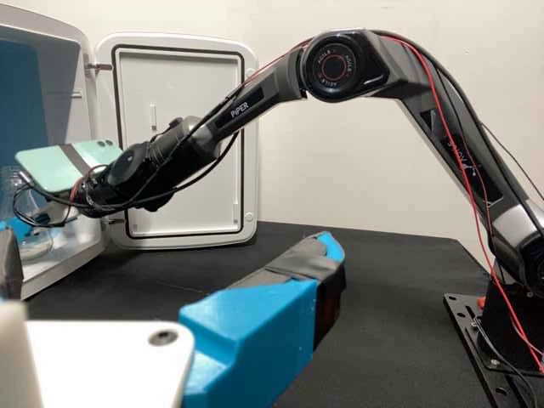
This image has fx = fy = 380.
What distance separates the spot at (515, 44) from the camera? About 728 millimeters.
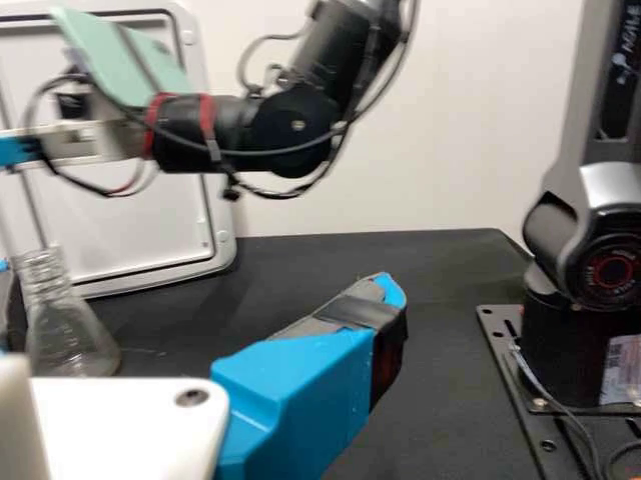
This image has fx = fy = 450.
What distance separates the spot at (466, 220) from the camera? About 774 millimeters.
